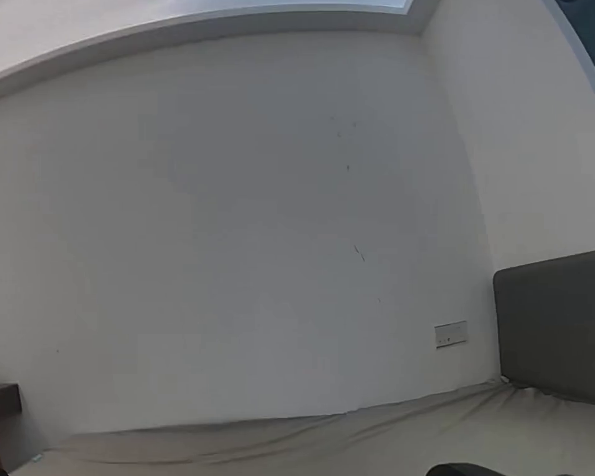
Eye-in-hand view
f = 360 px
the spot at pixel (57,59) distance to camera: 1.41 metres.
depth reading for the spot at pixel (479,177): 1.64 metres.
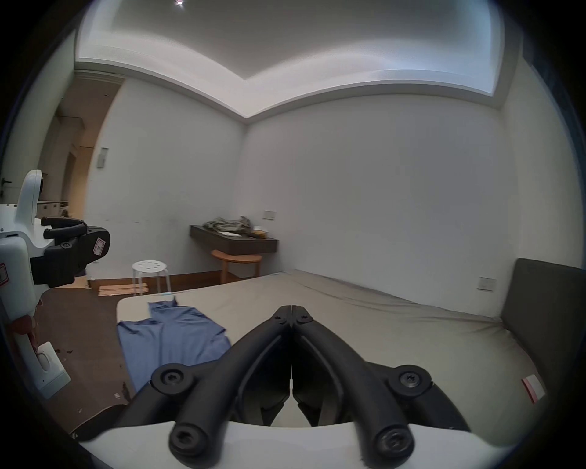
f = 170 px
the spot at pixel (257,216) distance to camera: 2.05 metres.
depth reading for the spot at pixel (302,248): 1.69 metres.
